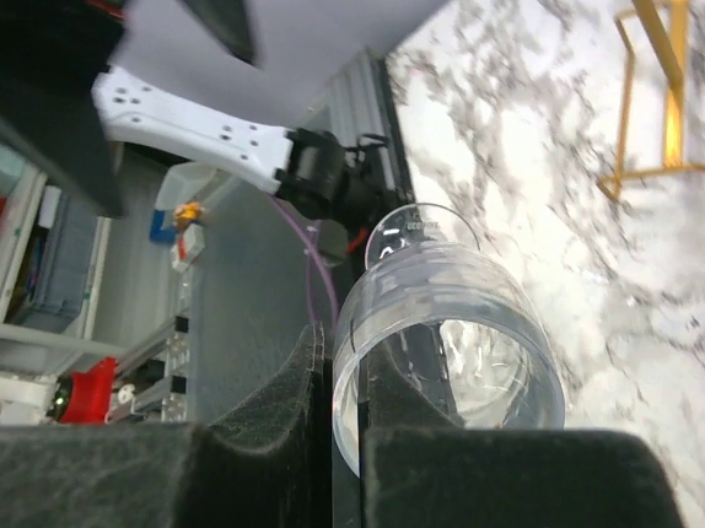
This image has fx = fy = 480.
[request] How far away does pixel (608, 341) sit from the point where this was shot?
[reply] 14.9 inches.
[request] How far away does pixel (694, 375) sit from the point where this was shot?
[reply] 13.0 inches.
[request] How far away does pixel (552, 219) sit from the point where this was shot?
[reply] 17.6 inches.
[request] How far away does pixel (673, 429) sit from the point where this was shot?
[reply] 12.9 inches.
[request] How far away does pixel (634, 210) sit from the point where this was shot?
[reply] 15.6 inches.
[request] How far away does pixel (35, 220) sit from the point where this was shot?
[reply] 80.7 inches.
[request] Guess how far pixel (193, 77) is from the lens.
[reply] 30.7 inches.
